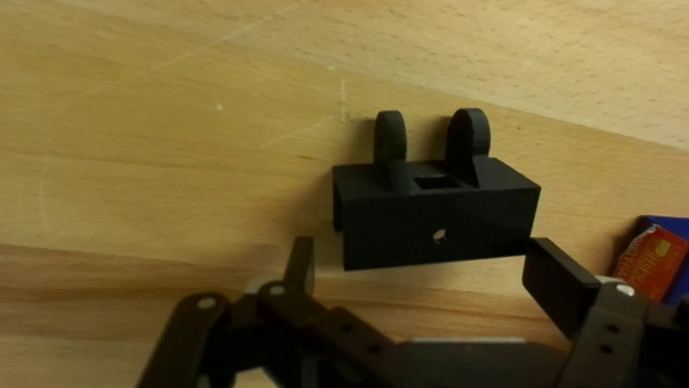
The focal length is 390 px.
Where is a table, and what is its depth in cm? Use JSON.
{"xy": [161, 204], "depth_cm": 16.3}
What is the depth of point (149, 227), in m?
0.17
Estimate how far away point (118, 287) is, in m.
0.18
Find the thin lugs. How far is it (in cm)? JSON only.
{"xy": [464, 135], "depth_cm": 15.6}
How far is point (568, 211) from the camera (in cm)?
19.9
